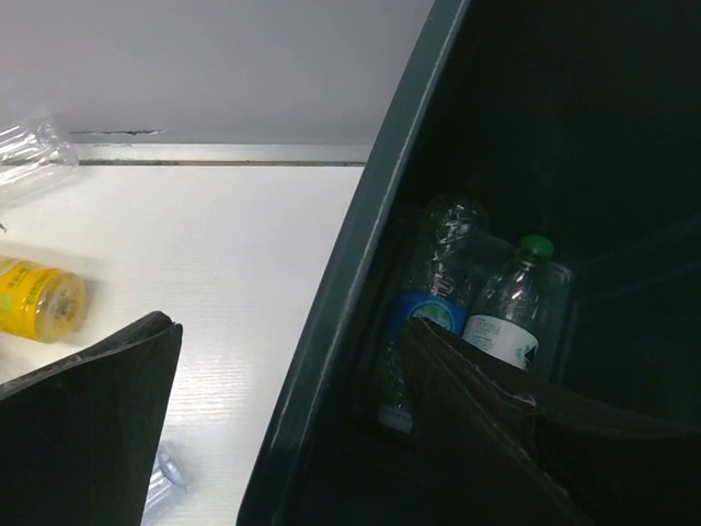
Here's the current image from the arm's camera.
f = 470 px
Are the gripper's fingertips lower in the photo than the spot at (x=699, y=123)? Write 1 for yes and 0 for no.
1
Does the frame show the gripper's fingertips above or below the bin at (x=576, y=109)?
Below
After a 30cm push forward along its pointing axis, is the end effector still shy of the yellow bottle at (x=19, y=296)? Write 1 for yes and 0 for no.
0
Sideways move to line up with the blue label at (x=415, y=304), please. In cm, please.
Right 11.0cm
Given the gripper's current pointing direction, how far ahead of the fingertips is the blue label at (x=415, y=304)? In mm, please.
159mm
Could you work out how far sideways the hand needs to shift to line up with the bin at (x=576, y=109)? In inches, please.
Right 7.9in
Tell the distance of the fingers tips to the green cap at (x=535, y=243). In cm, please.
40.8cm
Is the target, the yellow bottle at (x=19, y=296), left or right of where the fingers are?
Left
